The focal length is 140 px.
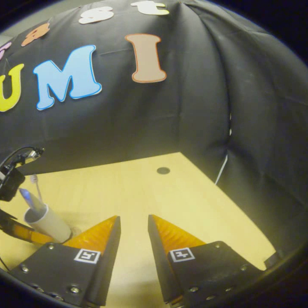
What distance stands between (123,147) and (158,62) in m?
0.465

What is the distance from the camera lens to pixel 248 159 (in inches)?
19.79

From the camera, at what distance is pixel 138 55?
0.443 metres

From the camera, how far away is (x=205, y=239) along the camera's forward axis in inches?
9.07

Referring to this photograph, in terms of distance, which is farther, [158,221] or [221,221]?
[221,221]

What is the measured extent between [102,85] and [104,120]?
173mm

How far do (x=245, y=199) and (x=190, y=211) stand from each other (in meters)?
0.396

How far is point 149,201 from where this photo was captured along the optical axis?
351 mm

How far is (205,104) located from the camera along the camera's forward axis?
571 millimetres

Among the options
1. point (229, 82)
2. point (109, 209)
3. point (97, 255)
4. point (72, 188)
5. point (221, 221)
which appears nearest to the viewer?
point (97, 255)

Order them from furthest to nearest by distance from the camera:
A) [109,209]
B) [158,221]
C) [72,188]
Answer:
1. [72,188]
2. [109,209]
3. [158,221]

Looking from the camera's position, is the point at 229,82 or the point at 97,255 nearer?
the point at 97,255

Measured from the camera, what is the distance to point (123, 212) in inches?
12.38

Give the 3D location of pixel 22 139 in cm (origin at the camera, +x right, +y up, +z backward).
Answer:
(-68.0, 9.9, -47.0)

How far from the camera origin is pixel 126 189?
0.410 meters

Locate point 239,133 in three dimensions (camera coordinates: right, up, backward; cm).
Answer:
(39.1, 10.8, -53.6)

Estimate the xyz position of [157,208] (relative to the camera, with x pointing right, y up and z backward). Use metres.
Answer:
(0.012, -0.157, -0.327)

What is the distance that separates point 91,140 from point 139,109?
0.259m

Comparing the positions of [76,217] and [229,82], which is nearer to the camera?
[76,217]

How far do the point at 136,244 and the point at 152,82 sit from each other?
622mm

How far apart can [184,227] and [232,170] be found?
1.607 feet

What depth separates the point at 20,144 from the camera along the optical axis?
0.473m

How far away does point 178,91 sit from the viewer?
1.793 feet
